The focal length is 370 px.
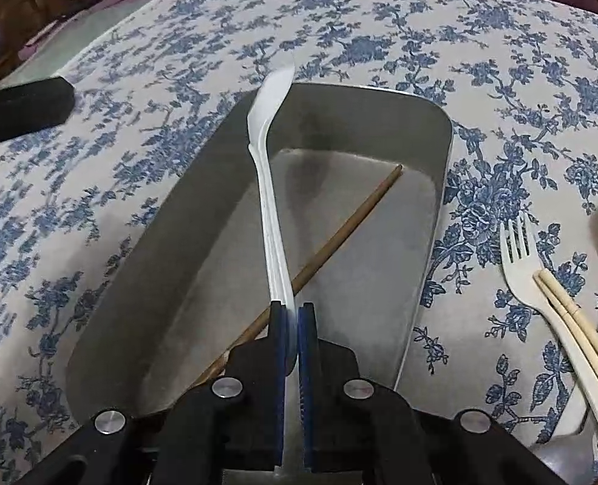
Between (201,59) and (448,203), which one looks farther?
(201,59)

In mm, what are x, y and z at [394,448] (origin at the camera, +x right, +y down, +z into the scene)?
(19, 40, 63)

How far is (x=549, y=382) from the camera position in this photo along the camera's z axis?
14.0 centimetres

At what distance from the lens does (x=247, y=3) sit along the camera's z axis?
458mm

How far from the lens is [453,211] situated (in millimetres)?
204

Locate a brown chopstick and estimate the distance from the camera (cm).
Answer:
[342, 231], 20.5 cm

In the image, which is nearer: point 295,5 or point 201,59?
point 201,59

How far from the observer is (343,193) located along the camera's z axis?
0.22 metres

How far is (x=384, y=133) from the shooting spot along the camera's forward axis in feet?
0.70

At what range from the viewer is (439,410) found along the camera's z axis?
14.6 centimetres

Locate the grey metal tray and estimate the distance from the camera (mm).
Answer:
(195,203), 191 mm

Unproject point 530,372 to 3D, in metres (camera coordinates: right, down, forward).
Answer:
(0.110, 0.063, 0.146)

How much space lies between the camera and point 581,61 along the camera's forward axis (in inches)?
10.92

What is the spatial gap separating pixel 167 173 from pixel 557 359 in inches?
10.91

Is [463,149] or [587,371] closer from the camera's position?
[587,371]

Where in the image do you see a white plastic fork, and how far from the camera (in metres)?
(524, 257), 0.178 metres

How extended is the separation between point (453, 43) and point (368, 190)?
22.2 centimetres

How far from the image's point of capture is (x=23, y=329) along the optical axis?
203 mm

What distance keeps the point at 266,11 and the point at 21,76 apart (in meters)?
0.52

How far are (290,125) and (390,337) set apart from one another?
0.14 m

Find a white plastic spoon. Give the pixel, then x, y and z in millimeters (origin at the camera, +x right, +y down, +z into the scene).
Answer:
(269, 105), at (-13, -62, 161)
